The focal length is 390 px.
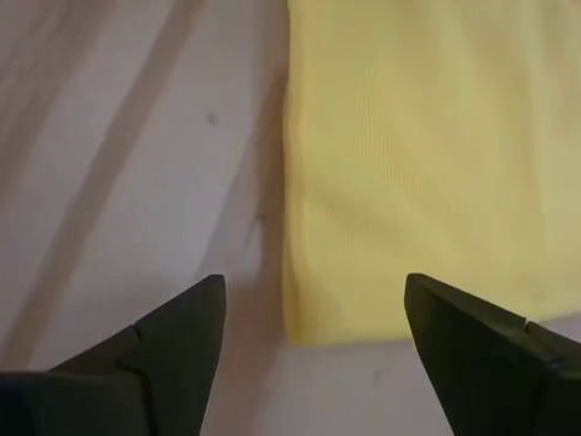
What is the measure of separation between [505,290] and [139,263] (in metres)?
0.17

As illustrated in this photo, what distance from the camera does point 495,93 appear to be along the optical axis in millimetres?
215

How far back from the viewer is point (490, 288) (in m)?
0.19

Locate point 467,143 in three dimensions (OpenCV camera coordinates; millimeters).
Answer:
(89, -37, 200)

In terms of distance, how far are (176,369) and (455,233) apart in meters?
0.16

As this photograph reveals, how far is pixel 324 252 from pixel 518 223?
12.2 cm

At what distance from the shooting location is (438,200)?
18.5 cm

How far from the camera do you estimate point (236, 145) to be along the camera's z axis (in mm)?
143

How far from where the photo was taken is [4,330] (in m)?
0.10

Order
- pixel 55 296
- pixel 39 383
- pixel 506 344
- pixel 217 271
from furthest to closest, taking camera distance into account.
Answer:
pixel 217 271 → pixel 55 296 → pixel 506 344 → pixel 39 383

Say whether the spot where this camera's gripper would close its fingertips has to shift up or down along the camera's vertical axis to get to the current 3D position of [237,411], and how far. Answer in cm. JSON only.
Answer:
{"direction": "down", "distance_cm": 4.6}

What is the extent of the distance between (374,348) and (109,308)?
10.1 centimetres

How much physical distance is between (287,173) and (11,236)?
9.2 cm

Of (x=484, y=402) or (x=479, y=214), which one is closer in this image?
(x=484, y=402)

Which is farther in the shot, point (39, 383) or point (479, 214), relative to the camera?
point (479, 214)

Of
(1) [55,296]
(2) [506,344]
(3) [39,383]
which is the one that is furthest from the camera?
(1) [55,296]

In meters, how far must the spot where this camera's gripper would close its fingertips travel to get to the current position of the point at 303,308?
0.04

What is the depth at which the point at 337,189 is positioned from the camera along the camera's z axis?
0.526ft

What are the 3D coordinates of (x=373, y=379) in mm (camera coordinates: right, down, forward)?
(33, 64, 157)

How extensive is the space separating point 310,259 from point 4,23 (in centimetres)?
12.4

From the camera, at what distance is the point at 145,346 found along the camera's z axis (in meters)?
0.06

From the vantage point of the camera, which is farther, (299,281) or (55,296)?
(299,281)

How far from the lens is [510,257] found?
203mm

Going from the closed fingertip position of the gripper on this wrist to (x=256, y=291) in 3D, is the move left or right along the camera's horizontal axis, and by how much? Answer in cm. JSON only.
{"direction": "left", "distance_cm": 2.0}

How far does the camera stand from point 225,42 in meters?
0.15

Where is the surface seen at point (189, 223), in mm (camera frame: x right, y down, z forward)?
(-34, 2, 132)

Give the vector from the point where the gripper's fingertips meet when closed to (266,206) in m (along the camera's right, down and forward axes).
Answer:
(-0.016, -0.023, 0.036)
